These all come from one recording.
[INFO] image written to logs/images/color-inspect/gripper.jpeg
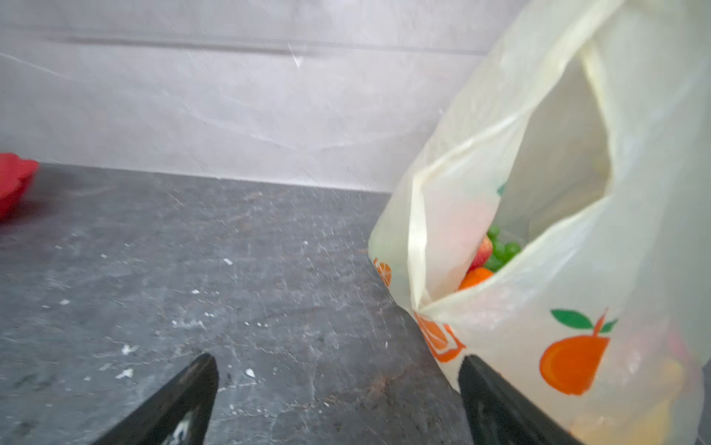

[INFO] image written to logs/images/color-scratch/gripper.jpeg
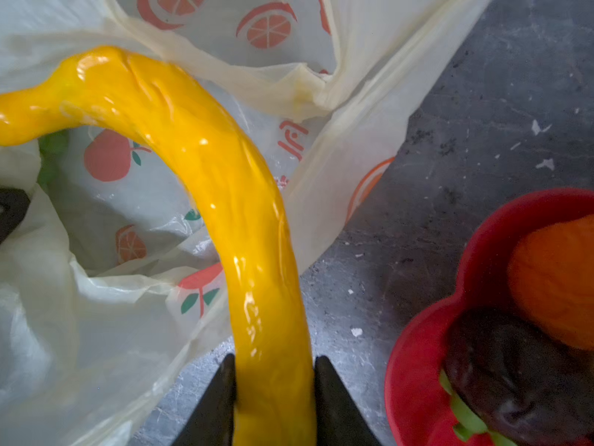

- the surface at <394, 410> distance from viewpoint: 14 cm
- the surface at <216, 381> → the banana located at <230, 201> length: 5 cm
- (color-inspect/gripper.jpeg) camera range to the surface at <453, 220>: 15 cm
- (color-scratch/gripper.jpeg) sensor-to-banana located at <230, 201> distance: 7 cm
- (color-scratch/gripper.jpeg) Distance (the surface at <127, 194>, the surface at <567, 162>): 32 cm
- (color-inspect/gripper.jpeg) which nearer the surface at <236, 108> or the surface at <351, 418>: the surface at <351, 418>
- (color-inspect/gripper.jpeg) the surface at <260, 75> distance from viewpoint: 43 cm
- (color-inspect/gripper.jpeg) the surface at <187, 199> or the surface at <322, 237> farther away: the surface at <187, 199>
